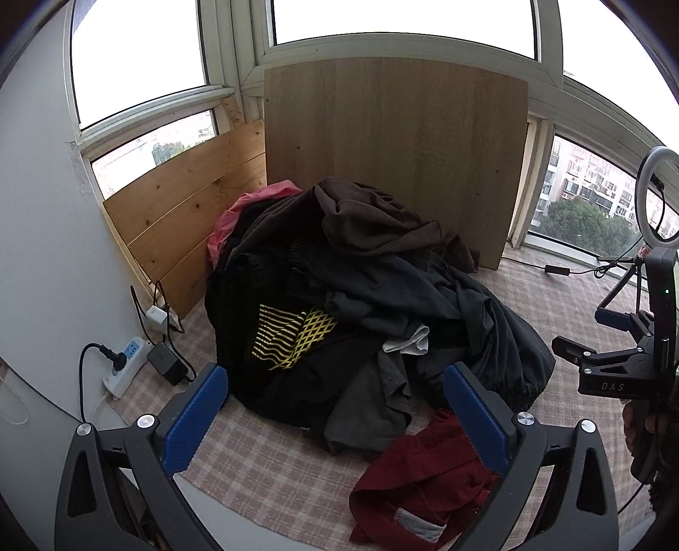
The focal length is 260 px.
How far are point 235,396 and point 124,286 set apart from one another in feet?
0.881

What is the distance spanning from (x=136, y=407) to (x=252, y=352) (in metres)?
0.255

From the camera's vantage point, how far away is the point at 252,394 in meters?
0.306

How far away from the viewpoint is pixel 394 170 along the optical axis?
17.58 inches

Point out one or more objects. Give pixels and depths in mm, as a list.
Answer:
- upright wooden board (394,161): 437 mm
- dark red garment (429,479): 200 mm

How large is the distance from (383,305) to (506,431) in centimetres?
23.8

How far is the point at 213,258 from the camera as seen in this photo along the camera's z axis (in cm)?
44.3

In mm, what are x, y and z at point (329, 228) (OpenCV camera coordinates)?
(-10, -65, 269)

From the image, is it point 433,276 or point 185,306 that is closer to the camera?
point 433,276

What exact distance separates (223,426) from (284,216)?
285 mm

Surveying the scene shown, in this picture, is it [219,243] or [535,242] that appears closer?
[219,243]

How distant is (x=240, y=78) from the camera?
437 millimetres

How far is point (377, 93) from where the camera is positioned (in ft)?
1.222

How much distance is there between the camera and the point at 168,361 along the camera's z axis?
12.82 inches

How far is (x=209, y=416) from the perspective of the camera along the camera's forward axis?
0.269 feet

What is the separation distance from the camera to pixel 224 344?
0.292 m

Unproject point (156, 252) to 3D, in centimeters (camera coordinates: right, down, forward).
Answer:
(-30.8, -6.4, 36.6)
